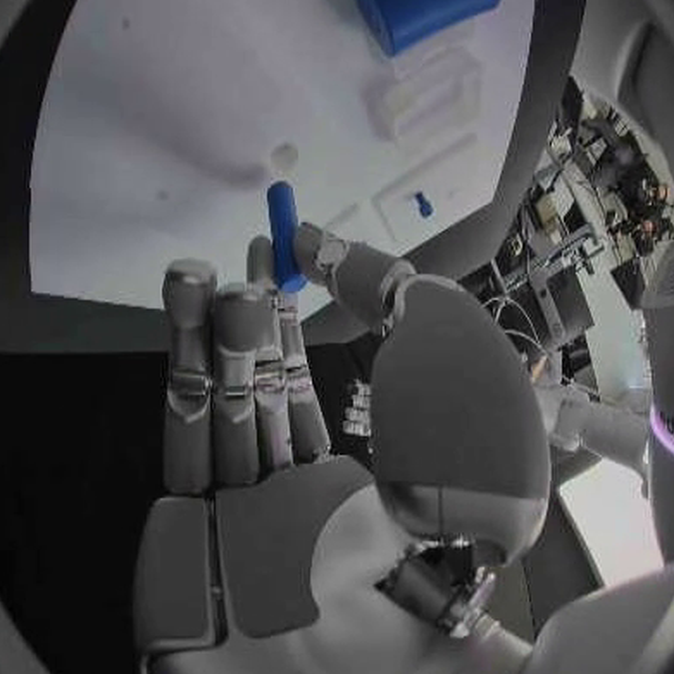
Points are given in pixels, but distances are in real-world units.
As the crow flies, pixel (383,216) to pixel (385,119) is four inches.
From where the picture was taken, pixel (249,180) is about five inches away.
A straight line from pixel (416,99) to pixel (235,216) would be six inches long.
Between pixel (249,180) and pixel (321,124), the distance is two inches.
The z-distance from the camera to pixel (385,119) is five inches.
